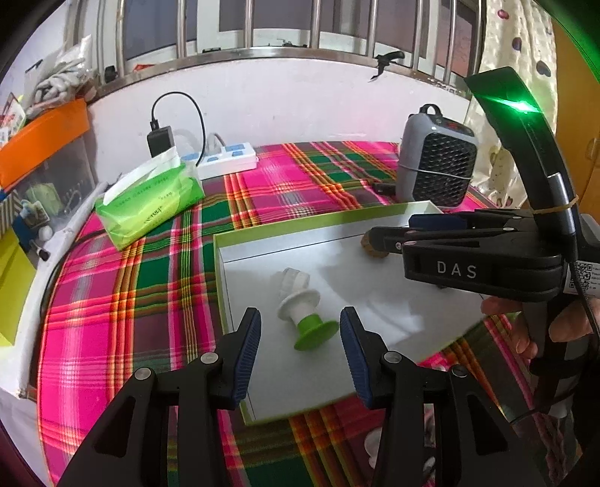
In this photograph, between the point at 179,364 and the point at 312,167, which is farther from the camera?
the point at 312,167

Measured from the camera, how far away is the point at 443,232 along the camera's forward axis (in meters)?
0.111

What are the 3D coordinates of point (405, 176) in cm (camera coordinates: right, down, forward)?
(13.2, -9.8, 25.5)

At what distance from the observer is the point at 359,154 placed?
1.408 feet

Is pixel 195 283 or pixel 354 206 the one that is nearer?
pixel 195 283

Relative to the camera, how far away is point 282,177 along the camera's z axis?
0.336 metres

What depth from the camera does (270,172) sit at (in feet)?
1.142

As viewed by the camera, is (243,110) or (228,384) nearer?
(228,384)

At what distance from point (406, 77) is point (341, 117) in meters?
0.220

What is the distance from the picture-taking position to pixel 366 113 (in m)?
0.467

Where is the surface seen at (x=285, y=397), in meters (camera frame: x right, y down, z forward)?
(-0.010, 0.092, 0.128)

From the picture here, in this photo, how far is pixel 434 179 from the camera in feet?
0.798

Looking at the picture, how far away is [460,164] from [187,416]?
1.113 feet

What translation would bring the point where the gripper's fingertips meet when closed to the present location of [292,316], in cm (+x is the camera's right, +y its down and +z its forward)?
(-0.5, 0.6, 1.8)

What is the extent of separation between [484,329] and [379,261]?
13.0 cm

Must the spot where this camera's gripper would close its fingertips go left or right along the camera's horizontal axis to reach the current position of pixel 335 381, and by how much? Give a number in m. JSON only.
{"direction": "right", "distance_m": 0.024}

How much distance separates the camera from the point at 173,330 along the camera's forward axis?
0.516 feet

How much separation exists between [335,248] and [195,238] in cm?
14.7

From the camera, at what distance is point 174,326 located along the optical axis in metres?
0.160

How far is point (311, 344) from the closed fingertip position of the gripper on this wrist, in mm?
33

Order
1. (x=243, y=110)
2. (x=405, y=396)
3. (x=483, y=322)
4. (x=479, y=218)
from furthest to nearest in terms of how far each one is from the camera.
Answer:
(x=243, y=110), (x=483, y=322), (x=479, y=218), (x=405, y=396)

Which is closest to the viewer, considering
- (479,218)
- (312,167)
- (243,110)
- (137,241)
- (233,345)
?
(233,345)

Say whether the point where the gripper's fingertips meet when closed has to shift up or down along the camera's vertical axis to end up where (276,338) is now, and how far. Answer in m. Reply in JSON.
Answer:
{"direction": "down", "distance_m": 0.026}

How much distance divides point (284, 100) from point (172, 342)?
47.7cm

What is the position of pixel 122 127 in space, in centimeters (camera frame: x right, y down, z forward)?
(-37.8, -27.3, 32.6)

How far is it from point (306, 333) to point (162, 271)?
0.156 m

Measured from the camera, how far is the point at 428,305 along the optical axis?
180 millimetres
